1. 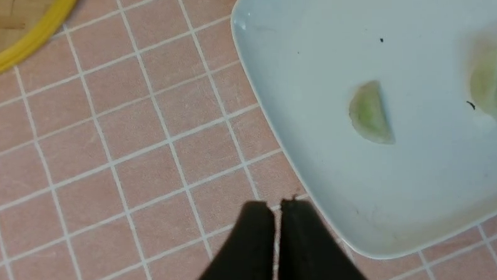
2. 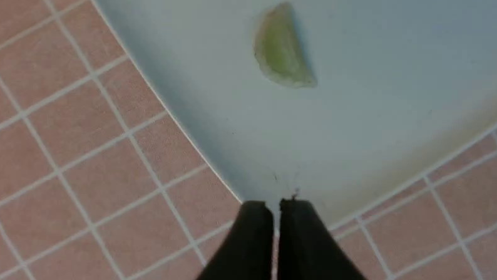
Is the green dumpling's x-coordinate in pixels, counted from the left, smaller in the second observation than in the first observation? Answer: yes
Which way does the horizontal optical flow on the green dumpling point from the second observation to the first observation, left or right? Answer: right
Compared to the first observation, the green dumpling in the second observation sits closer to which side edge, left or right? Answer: left
